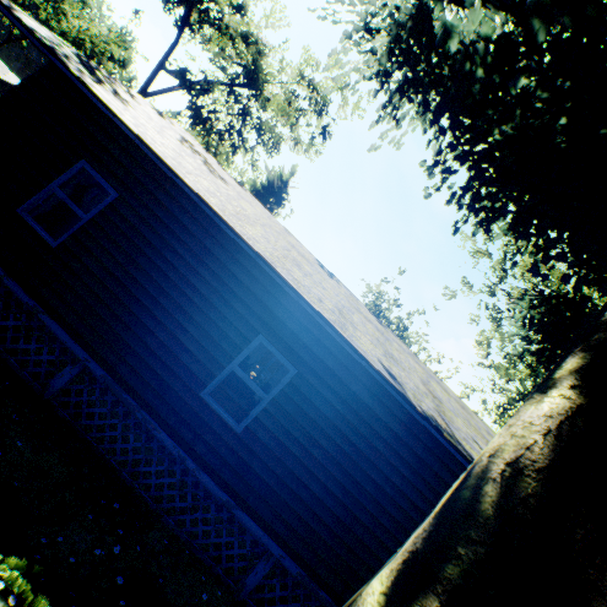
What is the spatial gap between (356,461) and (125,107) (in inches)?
332

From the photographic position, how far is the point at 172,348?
768 centimetres

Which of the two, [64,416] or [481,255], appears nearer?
[64,416]

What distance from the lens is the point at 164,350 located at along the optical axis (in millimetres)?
7669

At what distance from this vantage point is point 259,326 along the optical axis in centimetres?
785

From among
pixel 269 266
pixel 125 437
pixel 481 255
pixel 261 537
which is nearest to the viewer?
pixel 269 266

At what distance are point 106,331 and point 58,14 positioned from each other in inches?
2471

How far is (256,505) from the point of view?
7402 mm

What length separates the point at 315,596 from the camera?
732 cm

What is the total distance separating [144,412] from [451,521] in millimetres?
6788

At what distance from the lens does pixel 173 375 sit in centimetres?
762

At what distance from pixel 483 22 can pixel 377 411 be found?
7527 mm

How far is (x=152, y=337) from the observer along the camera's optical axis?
7.69 metres

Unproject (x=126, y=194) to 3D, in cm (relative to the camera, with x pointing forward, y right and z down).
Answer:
(803, -353, -219)

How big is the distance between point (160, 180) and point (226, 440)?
5315mm

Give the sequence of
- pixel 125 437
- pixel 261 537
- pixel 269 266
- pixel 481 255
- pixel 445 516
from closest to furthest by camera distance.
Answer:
pixel 445 516 < pixel 269 266 < pixel 261 537 < pixel 125 437 < pixel 481 255

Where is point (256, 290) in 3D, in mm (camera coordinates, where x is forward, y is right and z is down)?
(7947, -925, -270)

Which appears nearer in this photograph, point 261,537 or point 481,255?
point 261,537

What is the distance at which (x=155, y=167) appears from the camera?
26.7 ft

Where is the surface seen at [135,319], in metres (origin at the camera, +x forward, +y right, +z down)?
(7.71, -3.19, 0.30)

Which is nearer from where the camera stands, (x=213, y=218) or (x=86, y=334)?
(x=213, y=218)

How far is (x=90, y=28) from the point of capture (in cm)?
5408

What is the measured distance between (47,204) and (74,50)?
4.17 meters
